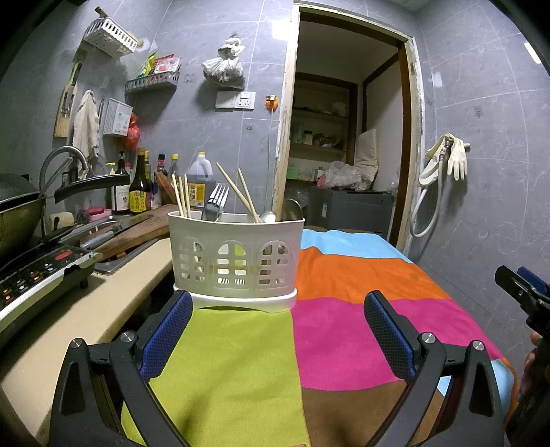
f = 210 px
### depth from camera for the beige counter near (113, 296)
Answer in mm. Roughly is fine. Use a full sentence.
The range from the camera to the beige counter near (113, 296) is 236 mm.

### Determine whether the open doorway near (347, 138) is positioned farther from the camera than the hose near (440, 184). (Y/N)
Y.

### Tell me whether the knife near (117, 229) is closer to the camera than the white slotted utensil holder near (235, 256). (Y/N)
N.

### distance from the knife near (117, 229) to the open doorway near (347, 138) (mm)? Roughly is fine. Use a full sentence.
A string stretched from the knife near (117, 229) to the open doorway near (347, 138) would measure 2174 mm.

### Quick one: the fork near (218, 198) or the point at (330, 328), which is farther out from the camera? Use a full sentence.
Checking the point at (330, 328) against the fork near (218, 198), the farther from the camera turns out to be the fork near (218, 198).

### What is the depth value of the point at (301, 86) (mm)? Roughly is fine. Use a full sentence.
Along the camera's viewing axis, the point at (301, 86) is 1892 mm out.

